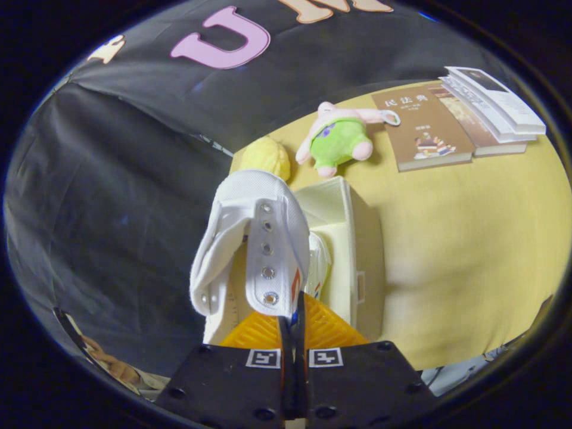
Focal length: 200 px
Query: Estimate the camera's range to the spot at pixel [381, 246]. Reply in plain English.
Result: The camera sees the spot at pixel [381, 246] at a depth of 30.5 centimetres.
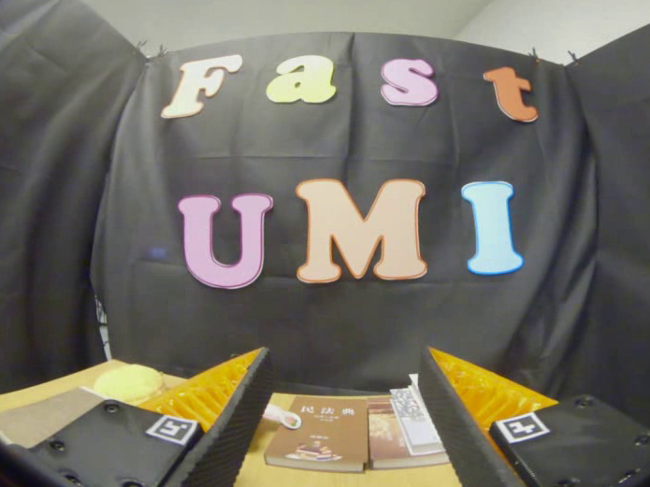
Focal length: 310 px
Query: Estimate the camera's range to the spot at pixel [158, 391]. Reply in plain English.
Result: The camera sees the spot at pixel [158, 391] at a depth of 51.4 centimetres.
